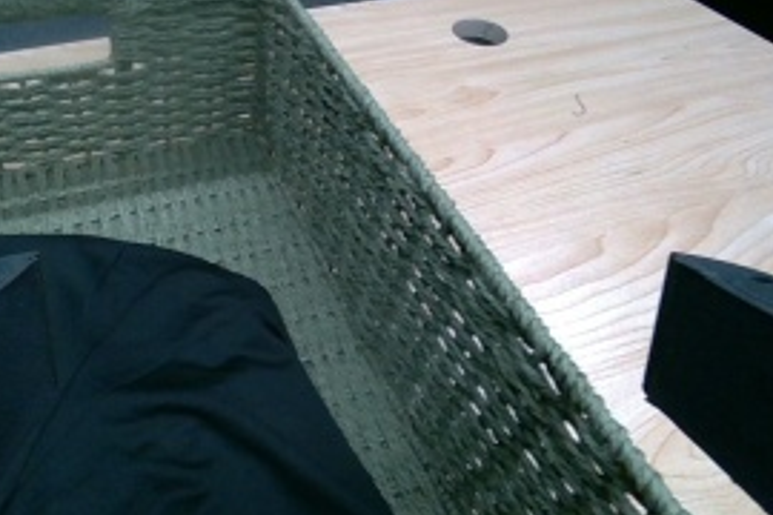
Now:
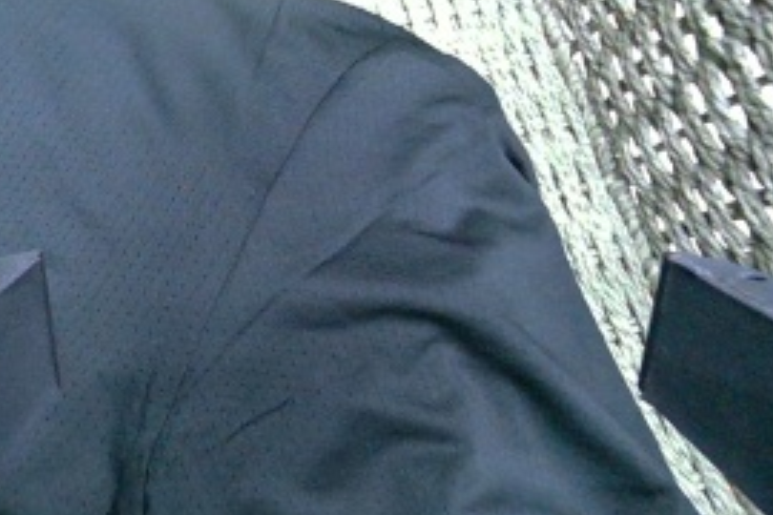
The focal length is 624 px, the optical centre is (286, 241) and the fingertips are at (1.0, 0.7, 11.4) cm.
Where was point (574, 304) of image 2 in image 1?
[316, 415]
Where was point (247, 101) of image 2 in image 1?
[90, 302]
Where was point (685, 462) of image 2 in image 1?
out of view
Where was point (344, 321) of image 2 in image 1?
[136, 418]
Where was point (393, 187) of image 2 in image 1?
[180, 343]
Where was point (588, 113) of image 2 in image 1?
[342, 302]
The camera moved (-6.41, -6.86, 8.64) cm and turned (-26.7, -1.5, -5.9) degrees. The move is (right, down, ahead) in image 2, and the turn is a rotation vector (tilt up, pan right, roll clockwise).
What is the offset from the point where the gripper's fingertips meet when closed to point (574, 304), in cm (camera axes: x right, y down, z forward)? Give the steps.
Match in image 1: (316, 415)
Lens distortion: small
Without the rotation = (316, 415) rotated by (26.7, 1.5, 5.9) degrees = (329, 122)
Disparity in x = 329 - 574 = -245 px
Pixels from centre = 329 - 286 = 43 px
Depth = (focal length * move right - pixels from centre * move ahead) / disparity = (624 * (-6.41) - 43 * 8.64) / (-245) = (-3999.84 - 371.52) / (-245) = -4371.36 / (-245) = 17.8 cm
Right of the camera = (x - centre x) * depth / focal length = (574 - 286) * 17.8 / 624 = 8.2 cm
Down from the camera = (y - centre y) * depth / focal length = (304 - 241) * 17.8 / 624 = 1.8 cm
Offset = (right, down, depth) - fingertips = (8.2, 1.8, 17.8) - (1.0, 0.7, 11.4) = (7.2, 1.1, 6.4) cm
Would the fingertips close on that exact spot? no
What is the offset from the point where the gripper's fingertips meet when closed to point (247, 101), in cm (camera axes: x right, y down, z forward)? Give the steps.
Match in image 1: (90, 302)
Lens distortion: small
Without the rotation = (90, 302) rotated by (26.7, 1.5, 5.9) degrees = (104, -21)
Disparity in x = 104 - 247 = -143 px
Pixels from centre = 104 - 286 = -182 px
Depth = (focal length * move right - pixels from centre * move ahead) / disparity = (624 * (-6.41) - (-182) * 8.64) / (-143) = (-3999.84 - (-1572.48)) / (-143) = -2427.36 / (-143) = 17.0 cm
Right of the camera = (x - centre x) * depth / focal length = (247 - 286) * 17.0 / 624 = -1.1 cm
Down from the camera = (y - centre y) * depth / focal length = (101 - 241) * 17.0 / 624 = -3.8 cm
Offset = (right, down, depth) - fingertips = (-1.1, -3.8, 17.0) - (1.0, 0.7, 11.4) = (-2.1, -4.5, 5.6) cm
Would the fingertips close on that exact spot? no
